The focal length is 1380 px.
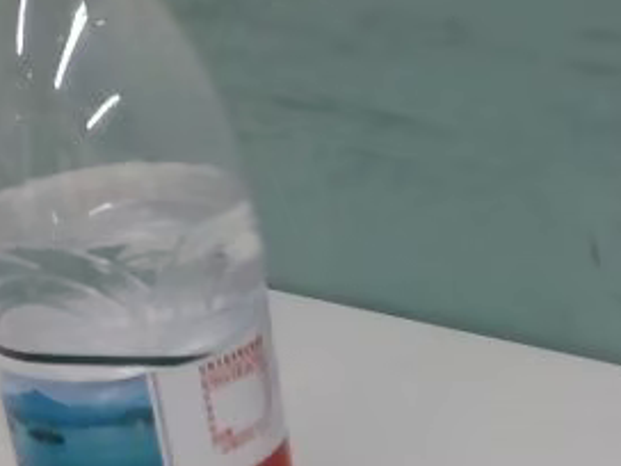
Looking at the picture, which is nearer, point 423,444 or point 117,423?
point 117,423

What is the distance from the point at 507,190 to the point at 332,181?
0.110 metres

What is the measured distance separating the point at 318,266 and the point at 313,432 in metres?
0.168

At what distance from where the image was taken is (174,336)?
29.5 cm

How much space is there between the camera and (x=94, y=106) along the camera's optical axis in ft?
0.964

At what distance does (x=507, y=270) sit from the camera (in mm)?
612

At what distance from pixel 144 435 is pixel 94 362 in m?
0.019

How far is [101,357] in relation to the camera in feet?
0.959

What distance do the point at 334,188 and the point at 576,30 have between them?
169 millimetres

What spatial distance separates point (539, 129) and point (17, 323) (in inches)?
12.86

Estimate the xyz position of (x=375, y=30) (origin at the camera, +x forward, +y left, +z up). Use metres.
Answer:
(0.630, -0.030, 0.090)

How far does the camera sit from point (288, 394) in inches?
23.20

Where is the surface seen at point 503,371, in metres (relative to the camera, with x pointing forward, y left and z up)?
(0.585, -0.082, -0.059)

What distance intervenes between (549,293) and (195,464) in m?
0.325

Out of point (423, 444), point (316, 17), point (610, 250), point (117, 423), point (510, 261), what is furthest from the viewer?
point (316, 17)

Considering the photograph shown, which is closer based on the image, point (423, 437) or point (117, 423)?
point (117, 423)

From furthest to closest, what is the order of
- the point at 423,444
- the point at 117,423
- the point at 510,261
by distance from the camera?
the point at 510,261, the point at 423,444, the point at 117,423

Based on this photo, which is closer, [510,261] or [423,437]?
[423,437]

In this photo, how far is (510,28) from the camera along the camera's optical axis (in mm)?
574

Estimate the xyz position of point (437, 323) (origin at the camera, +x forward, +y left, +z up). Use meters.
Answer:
(0.654, -0.060, -0.042)

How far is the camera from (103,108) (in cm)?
29.4

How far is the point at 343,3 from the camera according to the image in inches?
25.19

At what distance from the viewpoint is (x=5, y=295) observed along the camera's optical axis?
0.980 feet
